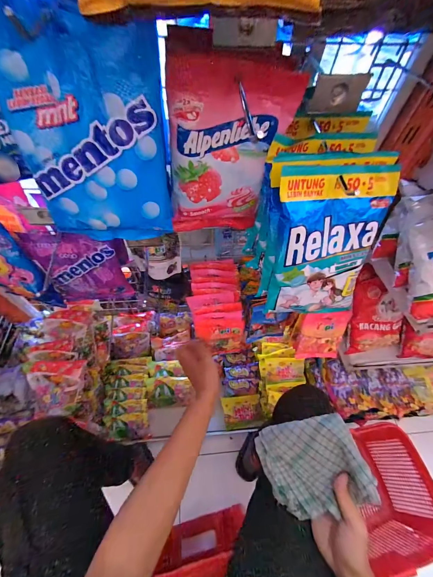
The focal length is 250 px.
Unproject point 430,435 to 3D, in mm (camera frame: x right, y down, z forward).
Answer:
(941, 646, 1124)

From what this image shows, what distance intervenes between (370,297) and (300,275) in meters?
0.392

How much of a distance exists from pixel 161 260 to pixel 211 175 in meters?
0.253

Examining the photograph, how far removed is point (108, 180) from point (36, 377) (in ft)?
1.960

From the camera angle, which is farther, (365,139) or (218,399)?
(218,399)

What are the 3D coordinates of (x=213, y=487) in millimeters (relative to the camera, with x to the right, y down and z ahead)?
(-9, 672, 863)

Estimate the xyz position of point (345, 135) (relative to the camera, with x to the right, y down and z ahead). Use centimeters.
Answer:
(15.3, -18.0, 30.1)

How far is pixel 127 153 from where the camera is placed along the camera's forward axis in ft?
0.783

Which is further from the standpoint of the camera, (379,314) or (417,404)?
(417,404)

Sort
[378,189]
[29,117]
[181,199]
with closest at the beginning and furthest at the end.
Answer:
[29,117] → [378,189] → [181,199]

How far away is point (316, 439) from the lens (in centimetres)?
36.2

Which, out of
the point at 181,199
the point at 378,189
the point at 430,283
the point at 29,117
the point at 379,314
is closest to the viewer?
the point at 29,117

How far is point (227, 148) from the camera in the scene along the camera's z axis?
295 mm

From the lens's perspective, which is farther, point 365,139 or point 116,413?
point 116,413

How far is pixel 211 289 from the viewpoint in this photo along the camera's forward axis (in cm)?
60.9

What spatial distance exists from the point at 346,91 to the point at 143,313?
2.483ft

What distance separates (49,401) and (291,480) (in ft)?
1.909

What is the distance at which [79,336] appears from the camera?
708 millimetres

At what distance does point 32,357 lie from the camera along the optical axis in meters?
0.647

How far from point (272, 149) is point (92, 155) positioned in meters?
0.187

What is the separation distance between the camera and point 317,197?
273 millimetres

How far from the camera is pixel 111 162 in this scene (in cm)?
24.1

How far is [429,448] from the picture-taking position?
43.85 inches
